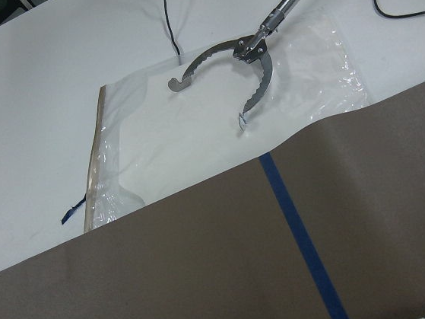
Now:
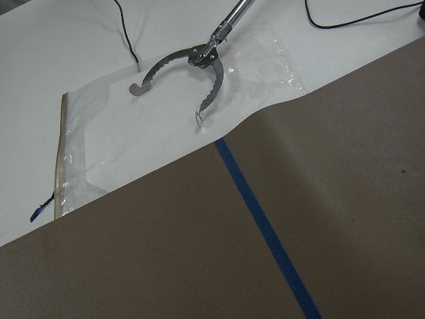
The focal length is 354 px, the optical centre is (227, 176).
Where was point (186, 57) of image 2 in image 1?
[231, 49]
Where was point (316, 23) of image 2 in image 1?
[384, 12]
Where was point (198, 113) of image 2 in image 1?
[242, 115]
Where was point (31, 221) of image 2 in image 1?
[62, 223]
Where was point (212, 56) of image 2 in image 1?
[260, 49]
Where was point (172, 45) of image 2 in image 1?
[217, 35]
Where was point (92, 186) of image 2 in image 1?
[125, 191]
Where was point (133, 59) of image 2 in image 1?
[174, 50]
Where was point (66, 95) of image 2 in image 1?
[104, 88]
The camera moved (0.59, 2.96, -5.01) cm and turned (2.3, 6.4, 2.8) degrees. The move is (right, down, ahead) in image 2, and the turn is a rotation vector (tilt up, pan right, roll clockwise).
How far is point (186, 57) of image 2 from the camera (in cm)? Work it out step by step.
Same point in image 1: (231, 49)
Lens distortion: small
Without the rotation = (231, 49) rotated by (-2.3, -6.4, -2.8) degrees = (186, 65)
Parallax in y = 65 - 57 = 8 px, too small to triangulate
Depth ≈ 56.8 cm
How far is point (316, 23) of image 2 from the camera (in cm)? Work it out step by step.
Same point in image 1: (384, 12)
Lens distortion: small
Without the rotation = (384, 12) rotated by (-2.3, -6.4, -2.8) degrees = (329, 29)
Parallax in x = 329 - 316 = 13 px
Pixels from centre = 329 - 227 = 102 px
Depth = (focal length × move right - pixels from centre × move ahead) / parallax = (354 × 0.59 - 102 × (-5.01)) / 13 = (208.86 - (-511.02)) / 13 = 719.88 / 13 = 55.4 cm
